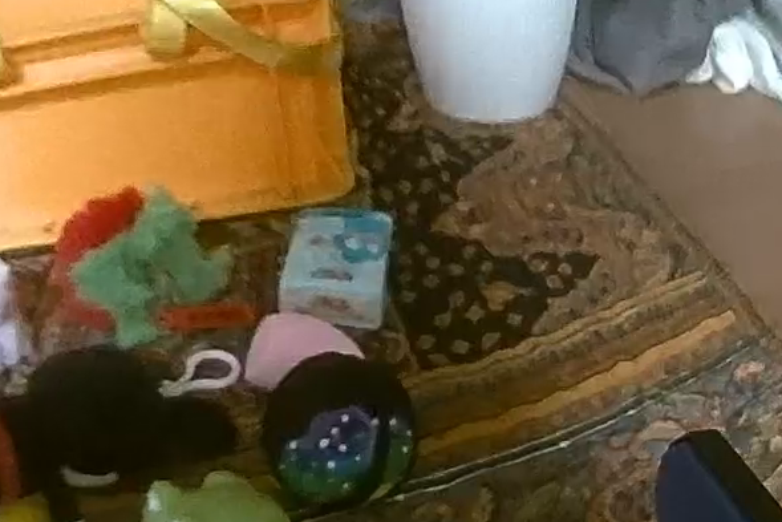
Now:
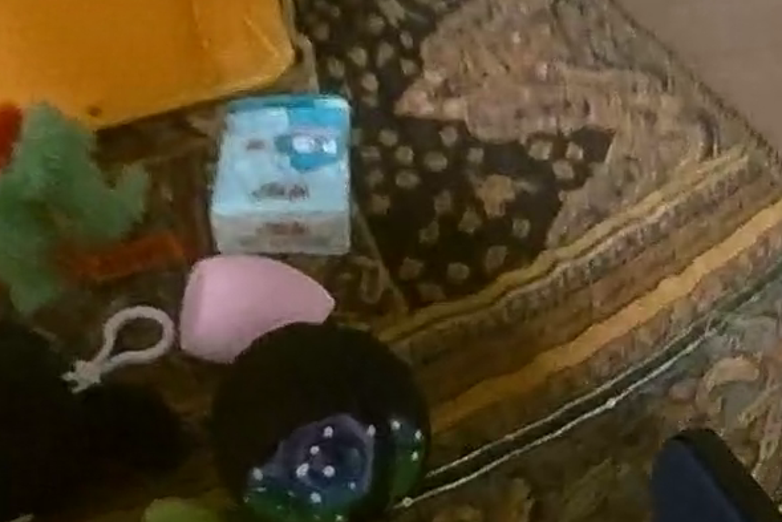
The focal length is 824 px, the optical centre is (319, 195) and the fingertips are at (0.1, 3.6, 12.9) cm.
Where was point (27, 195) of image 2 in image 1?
[141, 256]
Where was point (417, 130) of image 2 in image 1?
[444, 245]
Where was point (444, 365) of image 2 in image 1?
[440, 409]
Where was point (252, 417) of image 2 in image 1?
[292, 407]
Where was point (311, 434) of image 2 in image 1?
[332, 418]
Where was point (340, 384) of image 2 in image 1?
[357, 389]
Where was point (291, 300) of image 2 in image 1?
[330, 344]
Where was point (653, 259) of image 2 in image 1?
[613, 349]
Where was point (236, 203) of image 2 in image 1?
[298, 280]
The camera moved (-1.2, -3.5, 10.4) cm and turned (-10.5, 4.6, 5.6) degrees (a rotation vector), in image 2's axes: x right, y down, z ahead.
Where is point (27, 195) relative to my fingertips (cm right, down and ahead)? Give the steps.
Same point in image 1: (141, 256)
Lens distortion: small
Corrected for the turn = (141, 256) rotated by (10.5, -4.6, -5.6) degrees = (70, 125)
Parallax in y = 125 − 195 = -70 px
Pixels from centre = 125 − 195 = -70 px
Depth = (focal length × move down − pixels from centre × move ahead) ÷ parallax = (824 × (-3.5) − (-70) × 10.4) ÷ (-70) = (-2884 − (-728)) ÷ (-70) = -2156 ÷ (-70) = 30.8 cm
Right of the camera ≈ -11.4 cm
Down from the camera ≈ 0.0 cm
From the fingertips = (right, down, depth) − fingertips = (-11.4, 0.0, 30.8) − (0.1, 3.6, 12.9) = (-11.5, -3.6, 17.9) cm
If I closed now, would that point be between the fingertips? no
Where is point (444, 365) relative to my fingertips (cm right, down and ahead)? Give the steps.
Same point in image 1: (440, 409)
Lens distortion: small
Corrected for the turn = (440, 409) rotated by (10.5, -4.6, -5.6) degrees = (383, 243)
Parallax in y = 243 − 365 = -122 px
Pixels from centre = 243 − 195 = 48 px
Depth = (focal length × move down − pixels from centre × move ahead) ÷ parallax = (824 × (-3.5) − 48 × 10.4) ÷ (-122) = (-2884 − 499.2) ÷ (-122) = -3383.2 ÷ (-122) = 27.7 cm
Right of the camera ≈ 4.3 cm
Down from the camera ≈ 5.9 cm
From the fingertips = (right, down, depth) − fingertips = (4.3, 5.9, 27.7) − (0.1, 3.6, 12.9) = (4.2, 2.3, 14.8) cm
If I closed now, would that point be between the fingertips? no
